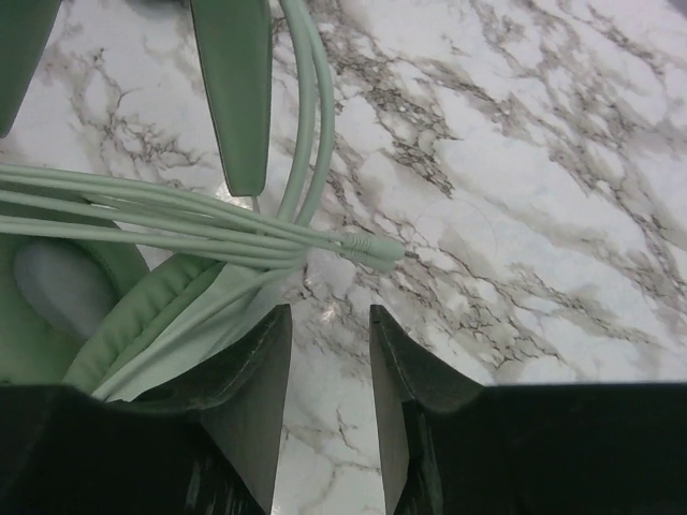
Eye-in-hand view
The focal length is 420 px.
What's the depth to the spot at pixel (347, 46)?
15.4 in
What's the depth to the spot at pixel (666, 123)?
15.2 in
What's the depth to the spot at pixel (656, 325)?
13.1 in
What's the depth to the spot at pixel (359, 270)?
13.2 in
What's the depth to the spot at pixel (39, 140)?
13.9 in
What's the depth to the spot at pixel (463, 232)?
13.7 in
